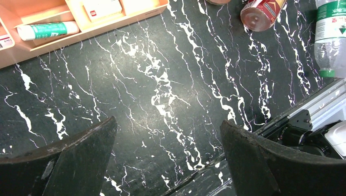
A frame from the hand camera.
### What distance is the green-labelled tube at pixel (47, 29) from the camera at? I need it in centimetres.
It's roughly 25.7 cm from the lens.

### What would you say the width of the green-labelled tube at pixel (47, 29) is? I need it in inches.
0.8 in wide.

